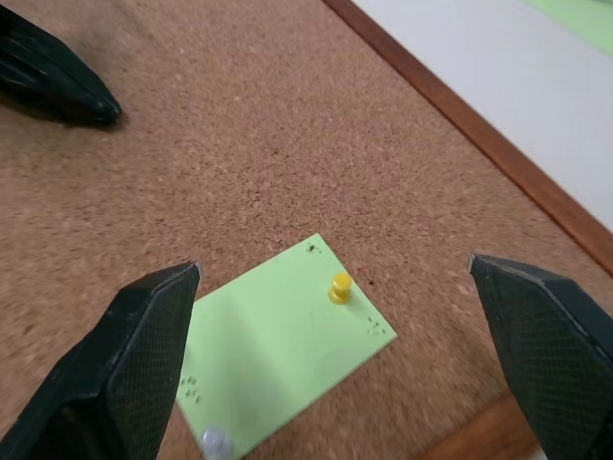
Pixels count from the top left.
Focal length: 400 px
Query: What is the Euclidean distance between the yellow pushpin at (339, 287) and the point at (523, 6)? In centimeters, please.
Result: 32.3 centimeters
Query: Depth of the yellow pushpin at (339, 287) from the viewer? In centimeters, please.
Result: 14.2 centimeters
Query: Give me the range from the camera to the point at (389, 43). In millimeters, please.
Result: 252 millimeters
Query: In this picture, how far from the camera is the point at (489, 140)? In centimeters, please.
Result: 20.6 centimeters
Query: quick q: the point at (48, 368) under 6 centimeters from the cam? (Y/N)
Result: N
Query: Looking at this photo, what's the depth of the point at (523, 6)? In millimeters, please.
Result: 326 millimeters
